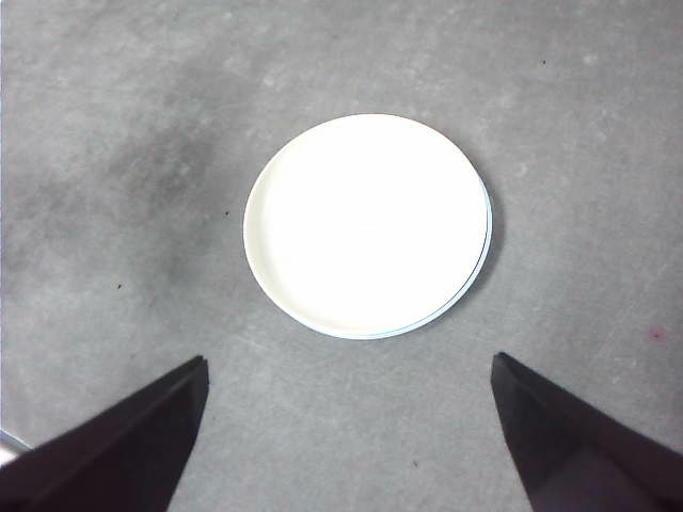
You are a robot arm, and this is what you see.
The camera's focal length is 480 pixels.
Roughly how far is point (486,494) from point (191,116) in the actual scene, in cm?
46.4 centimeters
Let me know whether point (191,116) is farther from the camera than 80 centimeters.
Nope
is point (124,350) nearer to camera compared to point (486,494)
Nope
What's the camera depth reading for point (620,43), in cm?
45.8 centimeters
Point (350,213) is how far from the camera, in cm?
43.4 centimeters
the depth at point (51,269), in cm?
48.6 centimeters
